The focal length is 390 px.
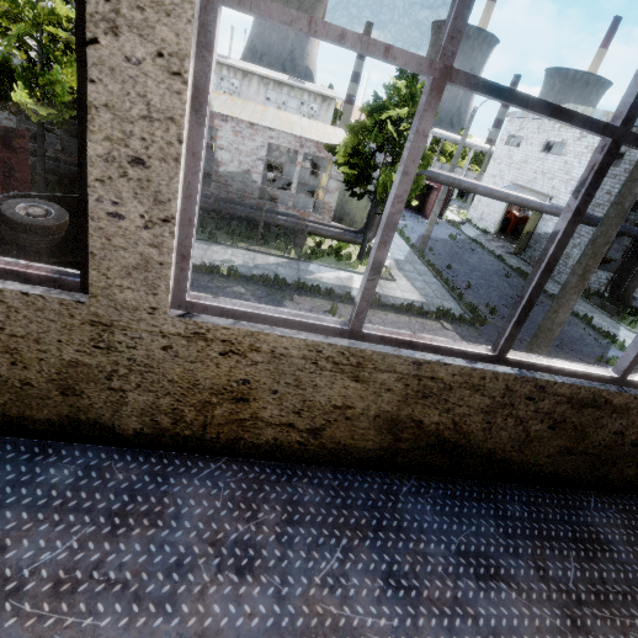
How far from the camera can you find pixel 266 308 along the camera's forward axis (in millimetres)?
2114

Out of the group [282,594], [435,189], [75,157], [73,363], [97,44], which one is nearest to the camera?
[97,44]

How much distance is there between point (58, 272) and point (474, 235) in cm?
3959

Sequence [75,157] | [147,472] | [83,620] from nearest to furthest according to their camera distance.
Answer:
[83,620], [147,472], [75,157]

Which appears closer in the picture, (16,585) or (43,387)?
(16,585)

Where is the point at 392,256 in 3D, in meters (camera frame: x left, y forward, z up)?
(-4.47, 23.54, 3.76)

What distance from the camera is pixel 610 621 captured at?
6.82ft

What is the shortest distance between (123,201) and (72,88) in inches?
740

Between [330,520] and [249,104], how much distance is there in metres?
27.0

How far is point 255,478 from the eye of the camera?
2.35m

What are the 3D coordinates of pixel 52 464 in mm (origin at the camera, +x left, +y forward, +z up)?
(1388, 2137, -761)

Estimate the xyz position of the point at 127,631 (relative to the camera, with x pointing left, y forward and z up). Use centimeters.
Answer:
(75, 160, -123)

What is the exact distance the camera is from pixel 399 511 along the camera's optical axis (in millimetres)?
2380

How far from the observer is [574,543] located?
248 centimetres

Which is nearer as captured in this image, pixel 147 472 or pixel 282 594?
pixel 282 594

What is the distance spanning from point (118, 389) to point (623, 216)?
26.9ft

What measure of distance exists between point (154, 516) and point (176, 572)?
308 millimetres

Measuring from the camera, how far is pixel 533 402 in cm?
243

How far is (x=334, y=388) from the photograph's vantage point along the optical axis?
2244 millimetres

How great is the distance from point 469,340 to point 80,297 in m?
15.7

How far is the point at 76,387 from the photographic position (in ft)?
6.89

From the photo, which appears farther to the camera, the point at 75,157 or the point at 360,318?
the point at 75,157

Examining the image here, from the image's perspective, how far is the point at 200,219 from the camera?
20.5m
